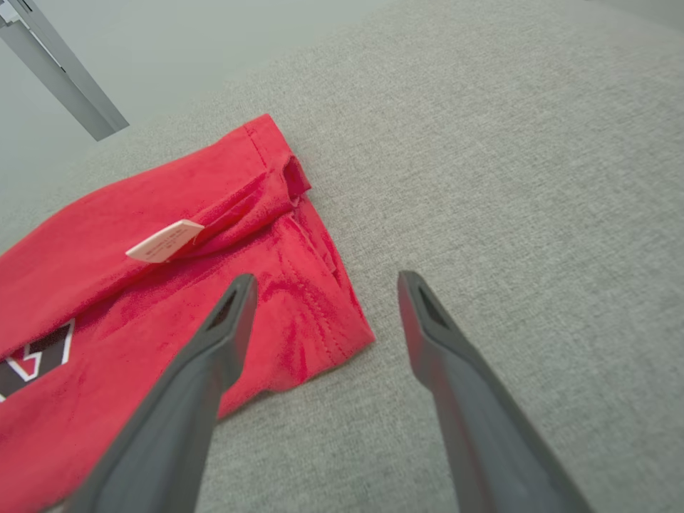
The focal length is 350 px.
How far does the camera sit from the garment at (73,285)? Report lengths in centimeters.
around 17.6 centimetres
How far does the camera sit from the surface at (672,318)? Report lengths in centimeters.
around 11.9 centimetres
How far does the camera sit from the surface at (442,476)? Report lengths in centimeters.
around 11.3 centimetres
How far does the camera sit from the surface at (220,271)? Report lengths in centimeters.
around 16.9 centimetres
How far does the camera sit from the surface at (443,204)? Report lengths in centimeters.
around 16.9 centimetres
